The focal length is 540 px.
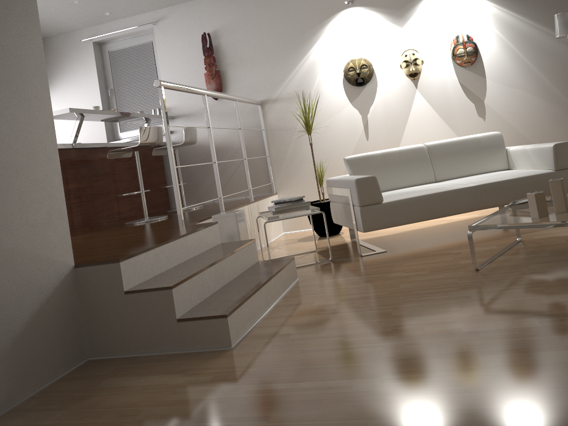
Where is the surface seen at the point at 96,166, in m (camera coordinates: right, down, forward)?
(-1.75, -0.43, 5.04)

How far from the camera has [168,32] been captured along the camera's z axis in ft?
20.1

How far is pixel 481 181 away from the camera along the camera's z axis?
4.09m

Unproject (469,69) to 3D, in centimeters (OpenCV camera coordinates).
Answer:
(188, -144, 530)

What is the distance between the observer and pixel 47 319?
2485mm

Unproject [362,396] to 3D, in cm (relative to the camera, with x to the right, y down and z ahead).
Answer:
(25, 58, 183)

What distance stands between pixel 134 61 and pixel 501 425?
19.6 feet

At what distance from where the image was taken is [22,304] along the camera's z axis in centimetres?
235

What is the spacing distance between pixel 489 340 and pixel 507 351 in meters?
0.13

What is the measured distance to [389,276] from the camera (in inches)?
131

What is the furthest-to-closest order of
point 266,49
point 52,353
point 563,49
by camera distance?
point 266,49
point 563,49
point 52,353

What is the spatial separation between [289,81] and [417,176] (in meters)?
1.99

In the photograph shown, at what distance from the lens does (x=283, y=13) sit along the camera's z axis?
5728mm

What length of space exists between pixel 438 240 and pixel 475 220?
82cm

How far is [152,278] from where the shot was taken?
2835 millimetres

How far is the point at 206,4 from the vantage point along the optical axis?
5.95m

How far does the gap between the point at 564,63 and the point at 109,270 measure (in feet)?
15.2

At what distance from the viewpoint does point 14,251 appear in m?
2.33

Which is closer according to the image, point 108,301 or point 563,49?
point 108,301

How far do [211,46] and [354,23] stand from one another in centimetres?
163

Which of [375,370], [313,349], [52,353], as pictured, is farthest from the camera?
[52,353]

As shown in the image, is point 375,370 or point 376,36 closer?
point 375,370

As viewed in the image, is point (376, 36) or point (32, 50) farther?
point (376, 36)
